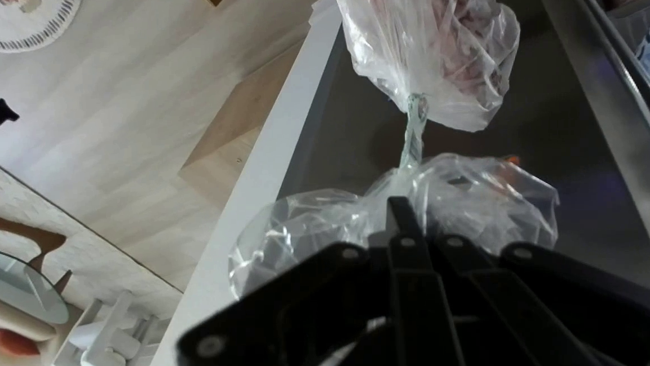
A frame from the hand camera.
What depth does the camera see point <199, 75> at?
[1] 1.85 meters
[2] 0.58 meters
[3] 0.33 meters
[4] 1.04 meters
1
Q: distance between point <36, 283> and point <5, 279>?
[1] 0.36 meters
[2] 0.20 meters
2
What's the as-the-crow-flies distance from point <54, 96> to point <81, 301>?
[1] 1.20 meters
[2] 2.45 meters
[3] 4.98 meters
2
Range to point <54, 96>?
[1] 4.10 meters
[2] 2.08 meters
2
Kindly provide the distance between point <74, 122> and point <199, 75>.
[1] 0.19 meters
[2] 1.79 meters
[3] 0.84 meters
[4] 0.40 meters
3
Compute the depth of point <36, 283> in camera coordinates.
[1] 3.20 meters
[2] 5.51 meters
1
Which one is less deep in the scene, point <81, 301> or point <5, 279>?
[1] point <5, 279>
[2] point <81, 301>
1
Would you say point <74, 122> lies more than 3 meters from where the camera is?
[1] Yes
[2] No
2
